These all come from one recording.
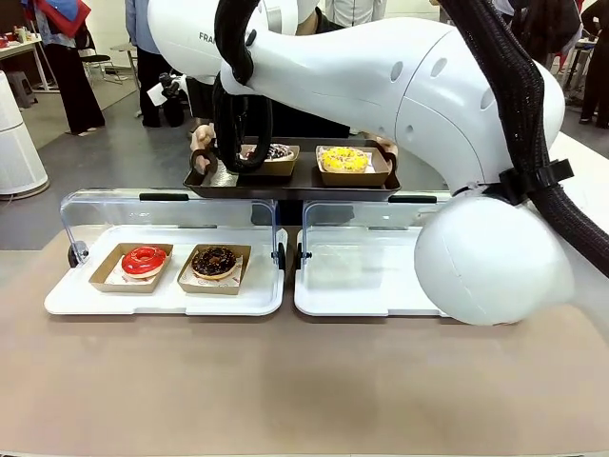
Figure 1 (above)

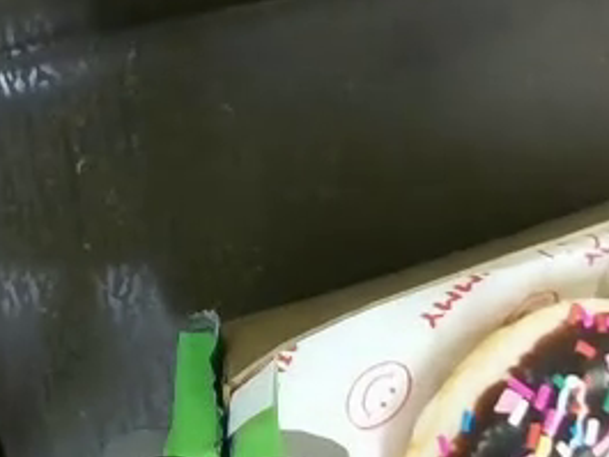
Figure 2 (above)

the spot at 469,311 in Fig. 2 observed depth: 0.163 metres
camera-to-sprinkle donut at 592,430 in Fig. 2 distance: 0.173 metres
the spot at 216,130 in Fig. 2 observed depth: 0.161 metres
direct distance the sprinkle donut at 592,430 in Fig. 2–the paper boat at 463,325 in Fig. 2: 0.042 metres
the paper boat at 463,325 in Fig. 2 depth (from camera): 0.163 metres
